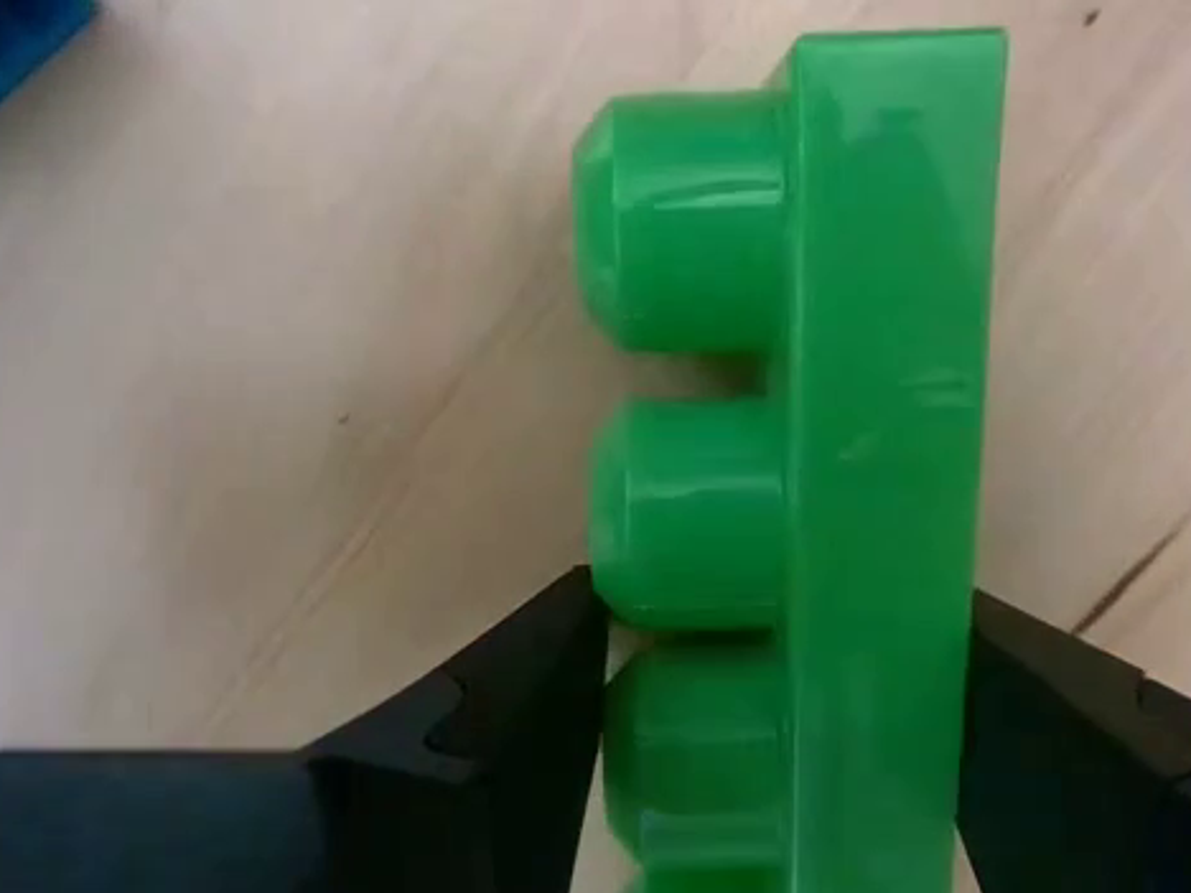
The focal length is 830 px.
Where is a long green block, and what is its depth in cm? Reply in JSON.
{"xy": [858, 433], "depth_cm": 7.9}
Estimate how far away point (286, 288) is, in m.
0.096
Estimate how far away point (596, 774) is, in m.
0.117
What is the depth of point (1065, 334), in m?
0.117
